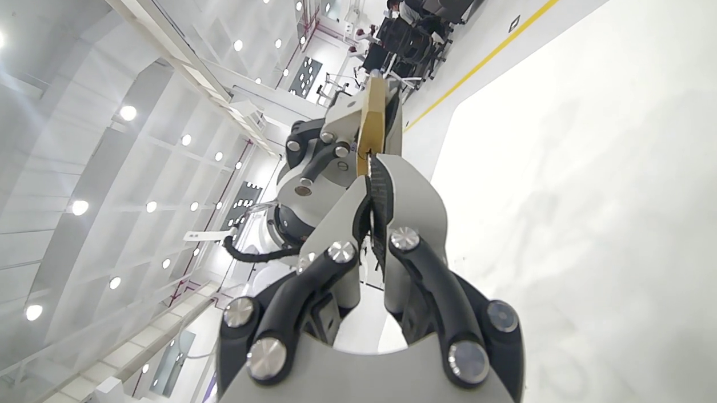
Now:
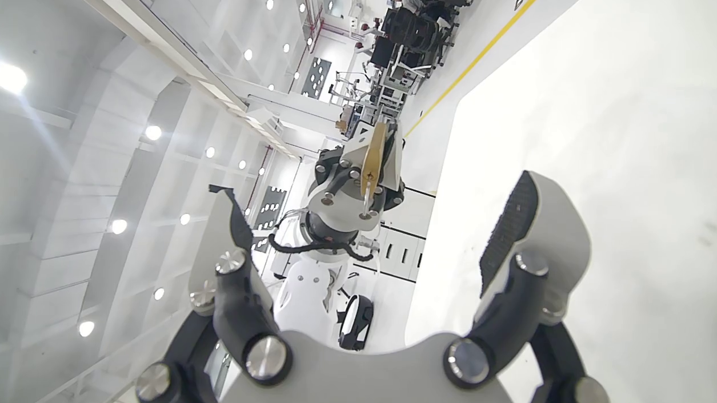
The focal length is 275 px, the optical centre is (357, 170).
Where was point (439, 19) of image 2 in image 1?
[434, 34]
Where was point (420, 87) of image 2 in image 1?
[408, 98]
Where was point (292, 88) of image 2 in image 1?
[279, 84]
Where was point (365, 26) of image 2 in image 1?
[360, 31]
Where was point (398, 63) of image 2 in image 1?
[389, 71]
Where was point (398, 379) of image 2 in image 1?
on the gripper
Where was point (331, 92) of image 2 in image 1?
[319, 93]
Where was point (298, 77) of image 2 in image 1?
[287, 74]
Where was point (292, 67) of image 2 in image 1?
[282, 63]
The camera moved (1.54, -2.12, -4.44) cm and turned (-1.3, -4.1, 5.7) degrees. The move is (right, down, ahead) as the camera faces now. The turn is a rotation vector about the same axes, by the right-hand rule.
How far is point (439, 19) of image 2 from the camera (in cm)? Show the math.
In image 1: (434, 34)
Lens distortion: small
Without the rotation = (434, 34) rotated by (1.3, 4.1, -5.7) degrees = (442, 15)
Disparity in y = 15 - 19 = -4 px, too small to triangulate
Depth ≈ 483.7 cm
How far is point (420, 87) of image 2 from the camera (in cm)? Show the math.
In image 1: (408, 98)
Lens distortion: small
Without the rotation = (408, 98) rotated by (1.3, 4.1, -5.7) degrees = (421, 84)
Disparity in y = 84 - 87 = -3 px, too small to triangulate
Depth ≈ 584.8 cm
